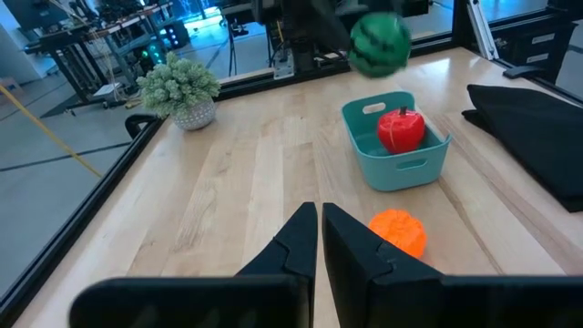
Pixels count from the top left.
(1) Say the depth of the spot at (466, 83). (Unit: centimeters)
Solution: The range from the camera to the spot at (466, 83) is 52.7 cm.
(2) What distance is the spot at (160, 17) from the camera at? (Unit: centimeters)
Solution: The distance from the camera to the spot at (160, 17) is 475.3 cm.
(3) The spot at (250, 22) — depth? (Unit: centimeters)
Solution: Looking through the camera, the spot at (250, 22) is about 114.8 cm away.
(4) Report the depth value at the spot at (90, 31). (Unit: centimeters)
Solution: The distance from the camera to the spot at (90, 31) is 358.2 cm.
